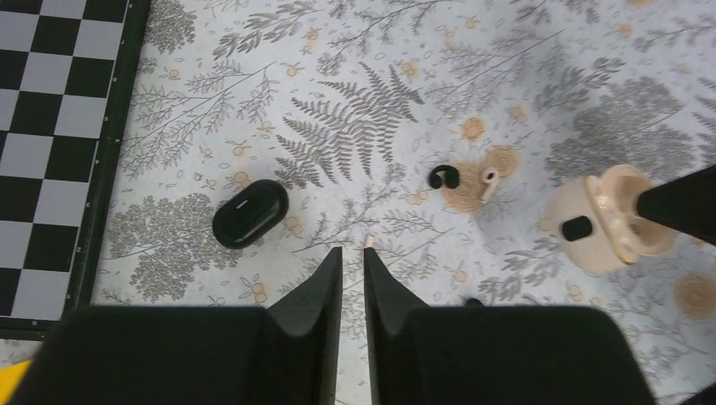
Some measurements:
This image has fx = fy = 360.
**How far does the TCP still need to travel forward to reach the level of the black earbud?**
Approx. 14.1 cm.

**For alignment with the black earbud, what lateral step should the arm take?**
Estimate: 8.0 cm to the right.

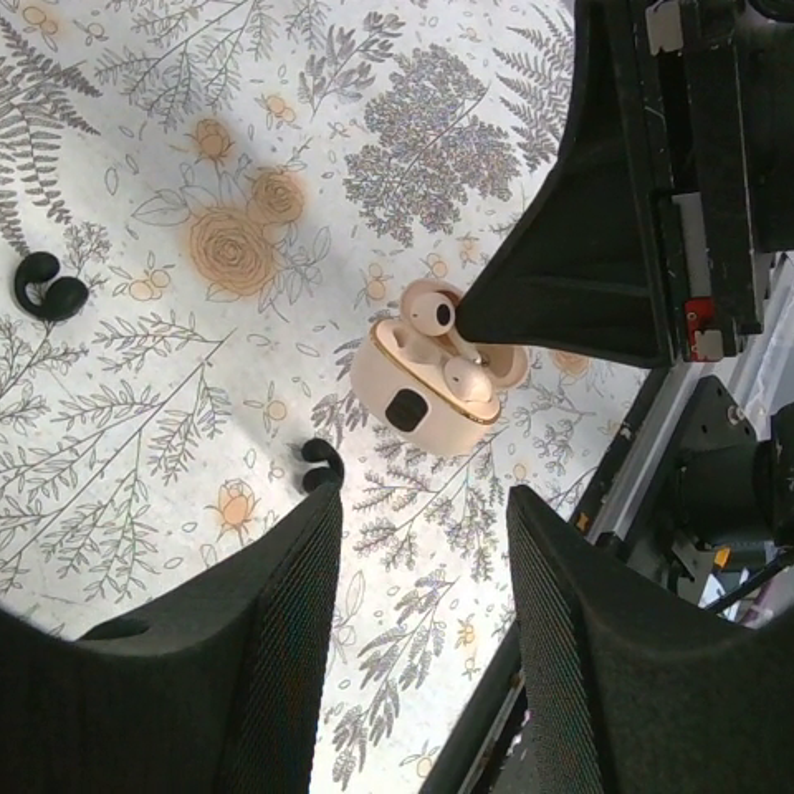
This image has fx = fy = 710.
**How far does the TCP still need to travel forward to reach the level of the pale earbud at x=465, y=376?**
Approx. 8.1 cm.

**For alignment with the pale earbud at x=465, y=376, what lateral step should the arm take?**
Estimate: 1.2 cm to the right.

